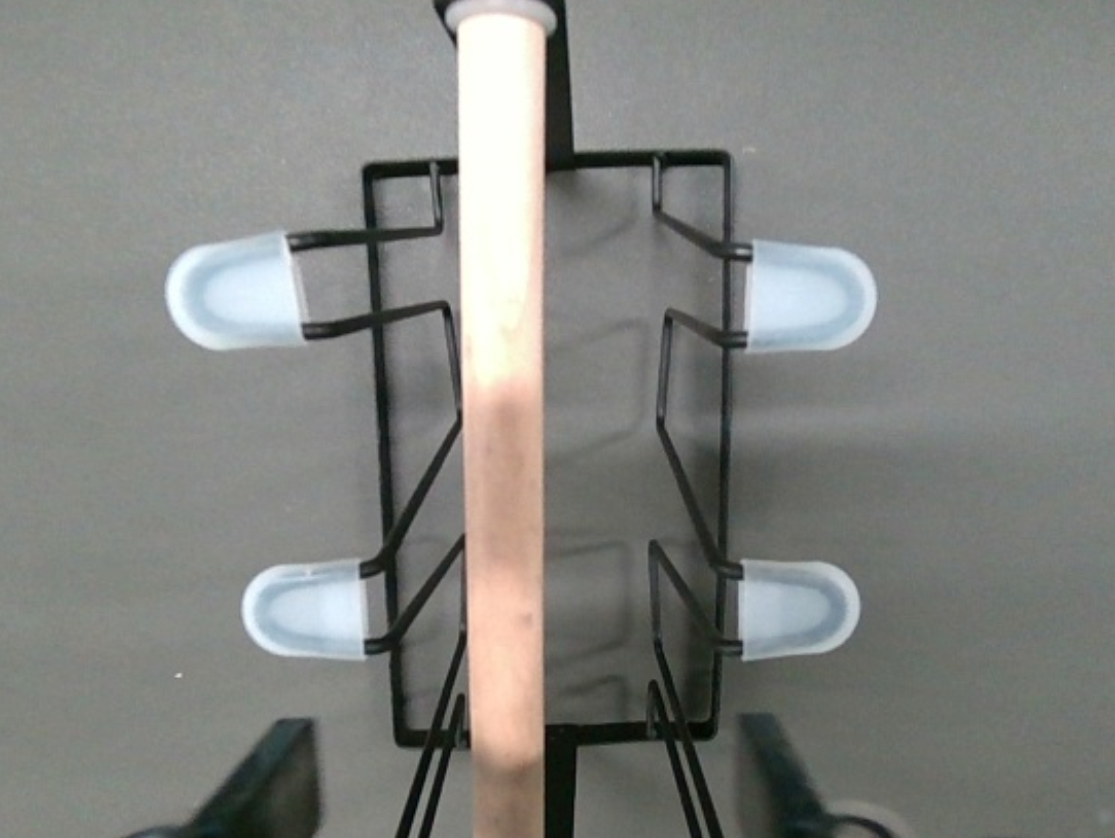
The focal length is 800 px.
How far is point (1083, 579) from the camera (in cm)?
31.8
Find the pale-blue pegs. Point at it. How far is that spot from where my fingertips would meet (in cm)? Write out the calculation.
Where the fingertips would meet: pixel (530, 775), depth ≈ 16.4 cm
Pale-blue pegs: pixel (231, 297), depth ≈ 14.3 cm
Forward = object depth − fingertip depth = 14.3 − 16.4 = -2.1 cm
Right of the fingertips ≈ -5.3 cm
Down from the fingertips ≈ -9.4 cm
Straight-line distance = √(forward² + right² + down²) = √((-2.1)² + (-5.3)² + (-9.4)²) = 11.0 cm
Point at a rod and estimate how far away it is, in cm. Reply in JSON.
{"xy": [507, 425], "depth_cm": 13.0}
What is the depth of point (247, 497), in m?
0.311
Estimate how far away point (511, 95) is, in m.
0.120
